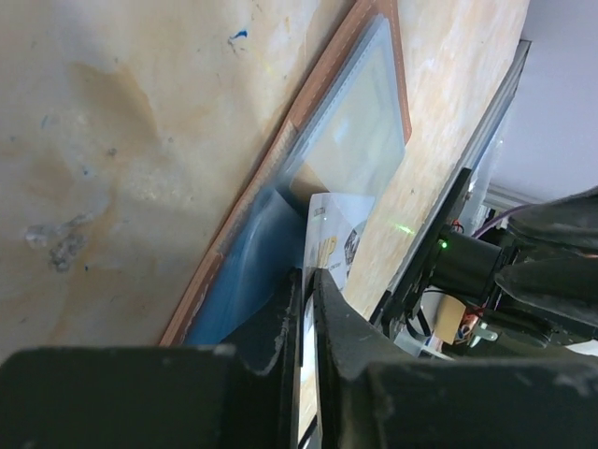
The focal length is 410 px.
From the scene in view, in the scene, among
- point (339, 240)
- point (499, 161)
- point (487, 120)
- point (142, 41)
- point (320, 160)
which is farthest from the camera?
point (499, 161)

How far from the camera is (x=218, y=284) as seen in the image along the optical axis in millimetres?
116

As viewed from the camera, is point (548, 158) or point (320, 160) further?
point (548, 158)

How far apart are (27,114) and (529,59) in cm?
61.8

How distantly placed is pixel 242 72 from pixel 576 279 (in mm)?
114

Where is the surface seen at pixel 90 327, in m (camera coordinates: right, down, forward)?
(-0.045, 0.022, 0.088)

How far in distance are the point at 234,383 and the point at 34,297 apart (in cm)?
5.6

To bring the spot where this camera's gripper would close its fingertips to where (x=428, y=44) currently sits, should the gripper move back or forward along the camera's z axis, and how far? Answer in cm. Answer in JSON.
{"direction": "forward", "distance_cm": 4.8}

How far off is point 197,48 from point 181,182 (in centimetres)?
2.9

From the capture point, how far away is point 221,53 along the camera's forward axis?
0.293 ft

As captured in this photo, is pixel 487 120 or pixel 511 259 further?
pixel 487 120

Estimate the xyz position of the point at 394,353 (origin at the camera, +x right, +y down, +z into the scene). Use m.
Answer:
(0.018, 0.024, 0.075)

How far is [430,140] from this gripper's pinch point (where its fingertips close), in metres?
0.17

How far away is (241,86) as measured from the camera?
0.10 m

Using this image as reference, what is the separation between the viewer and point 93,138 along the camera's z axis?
0.07 meters

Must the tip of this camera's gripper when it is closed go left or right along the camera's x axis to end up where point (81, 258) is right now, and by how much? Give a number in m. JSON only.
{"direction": "left", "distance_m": 0.046}

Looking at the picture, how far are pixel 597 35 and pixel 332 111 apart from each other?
51.8 centimetres

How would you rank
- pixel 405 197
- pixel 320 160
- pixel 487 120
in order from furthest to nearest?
pixel 487 120 > pixel 405 197 > pixel 320 160

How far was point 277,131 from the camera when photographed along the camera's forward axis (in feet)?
0.39

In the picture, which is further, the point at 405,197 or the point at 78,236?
the point at 405,197

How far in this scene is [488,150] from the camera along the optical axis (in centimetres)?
52.1

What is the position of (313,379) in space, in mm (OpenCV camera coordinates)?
(9, 97, 253)

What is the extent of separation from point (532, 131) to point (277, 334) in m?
0.66

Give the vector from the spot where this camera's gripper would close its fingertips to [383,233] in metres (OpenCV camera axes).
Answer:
(0.052, -0.014, 0.112)

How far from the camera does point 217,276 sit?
0.12 m

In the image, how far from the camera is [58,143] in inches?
2.65

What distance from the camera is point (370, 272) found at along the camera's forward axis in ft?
0.89
